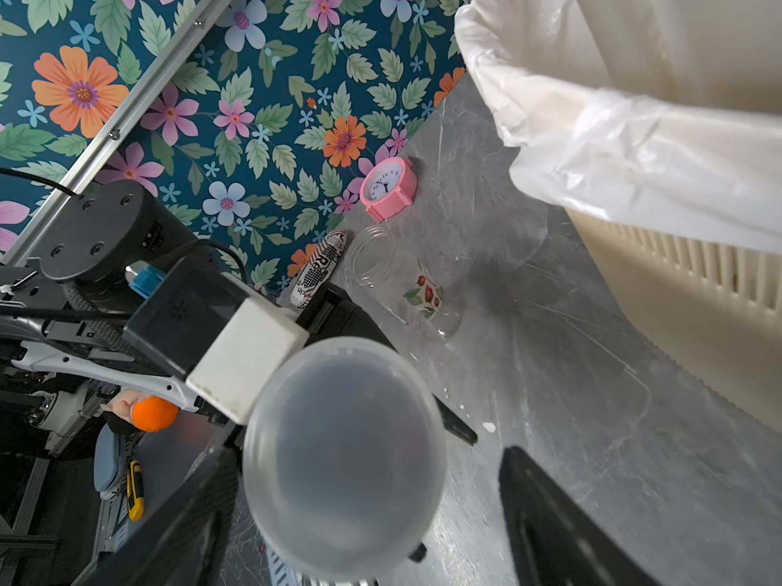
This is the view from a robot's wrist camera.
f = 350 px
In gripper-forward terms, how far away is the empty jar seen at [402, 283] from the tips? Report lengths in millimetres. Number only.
265
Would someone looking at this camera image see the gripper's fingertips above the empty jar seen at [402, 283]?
no
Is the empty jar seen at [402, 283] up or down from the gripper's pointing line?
down
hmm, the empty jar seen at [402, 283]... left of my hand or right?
right
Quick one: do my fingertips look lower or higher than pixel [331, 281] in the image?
lower
